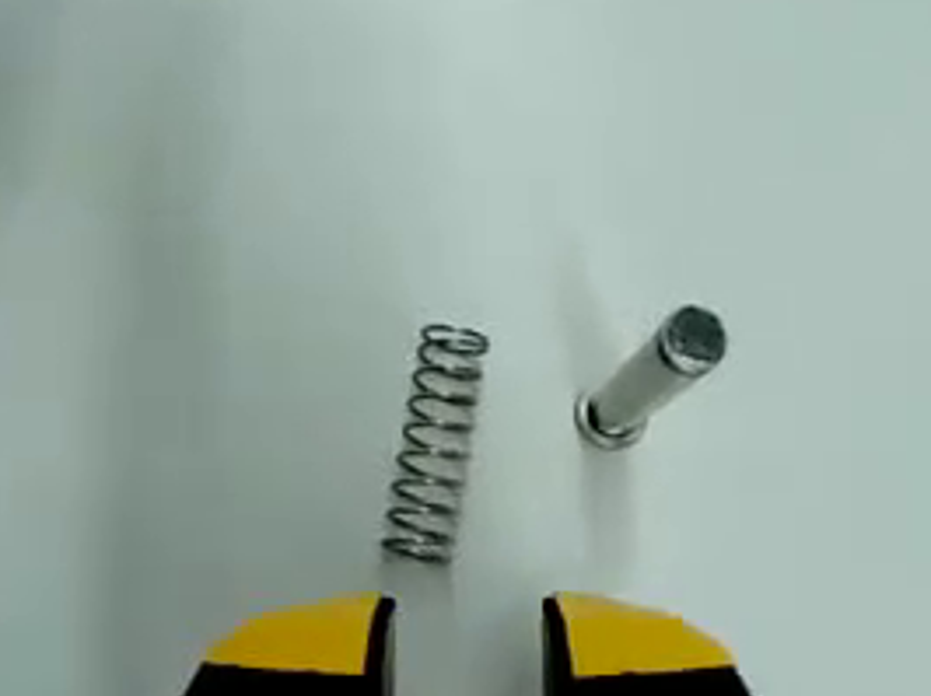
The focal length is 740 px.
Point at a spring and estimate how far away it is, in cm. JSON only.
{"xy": [446, 365], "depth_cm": 16.4}
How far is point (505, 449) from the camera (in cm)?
16.3
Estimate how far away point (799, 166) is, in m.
0.202
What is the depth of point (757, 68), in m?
0.216
